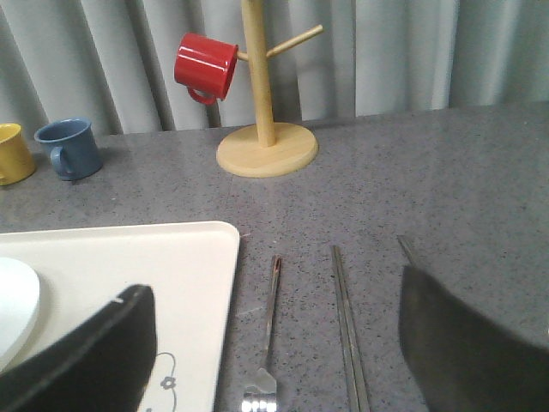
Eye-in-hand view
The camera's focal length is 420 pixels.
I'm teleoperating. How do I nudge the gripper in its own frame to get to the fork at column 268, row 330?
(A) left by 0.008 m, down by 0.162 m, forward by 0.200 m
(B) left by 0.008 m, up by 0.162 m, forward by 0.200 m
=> (A)
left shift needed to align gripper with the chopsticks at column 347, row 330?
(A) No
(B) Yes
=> (A)
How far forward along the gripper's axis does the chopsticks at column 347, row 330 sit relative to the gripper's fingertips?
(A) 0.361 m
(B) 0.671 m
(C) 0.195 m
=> (C)
